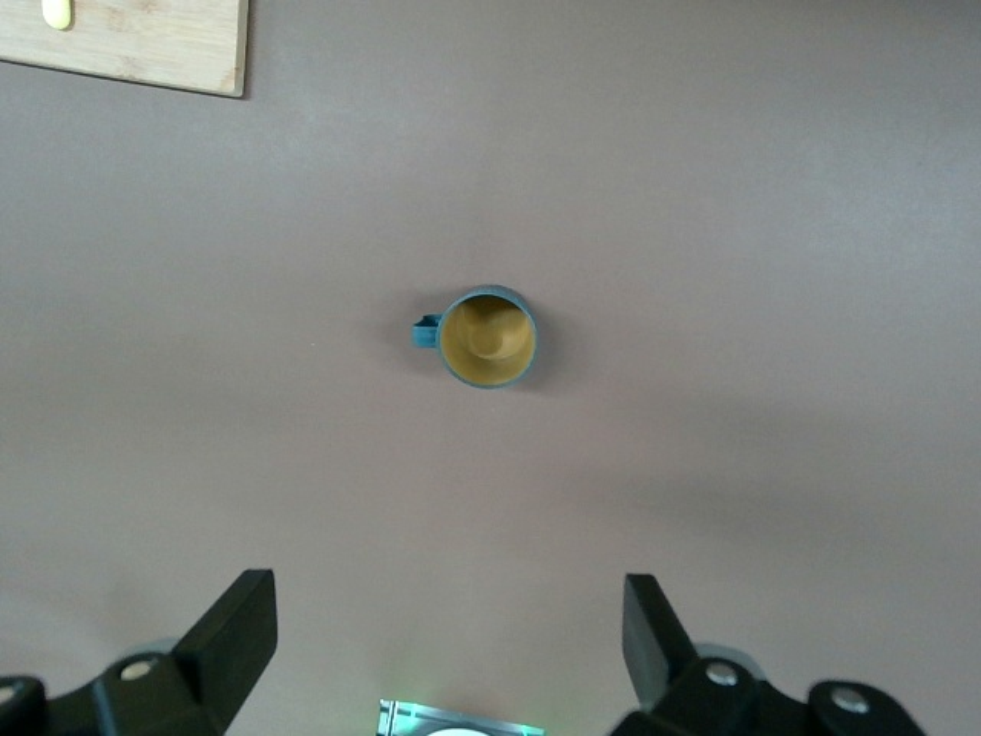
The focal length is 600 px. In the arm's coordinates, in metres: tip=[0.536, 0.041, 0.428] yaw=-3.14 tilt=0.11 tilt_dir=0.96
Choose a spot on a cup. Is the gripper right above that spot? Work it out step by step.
Cup: at (486, 339)
Spot straight below the gripper: (507, 341)
Error right in the picture: about -0.021 m
Error up in the picture: about 0.002 m
Picture right, in the arm's axes = (cos(yaw), sin(yaw)) = (cos(-3.14), sin(-3.14)) = (-1.000, -0.002)
Picture up, in the arm's axes = (-sin(yaw), cos(yaw)) = (0.002, -1.000)
Move = error right * picture right + error up * picture up = -0.021 * (-1.000, -0.002) + 0.002 * (0.002, -1.000) = (0.021, -0.002) m
Target = tip + move = (0.536, 0.041) + (0.021, -0.002) = (0.557, 0.039) m
Length of the move = sqrt(0.021^2 + (-0.002)^2) = 0.021 m
Lined up (within 0.02 m)? 0.021 >= 0.02, so no
